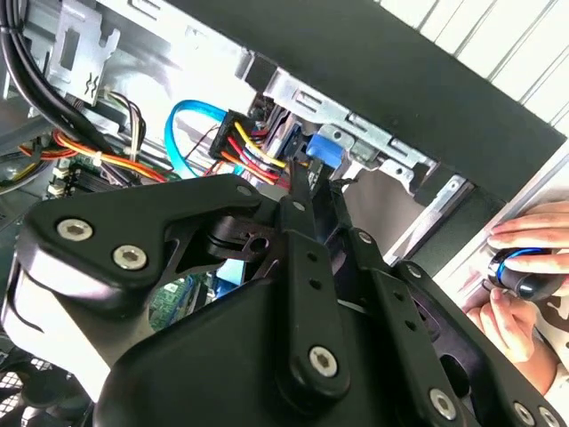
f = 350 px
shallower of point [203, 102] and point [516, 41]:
point [203, 102]
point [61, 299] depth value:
67 mm
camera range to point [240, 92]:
303 mm
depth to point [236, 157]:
172 mm
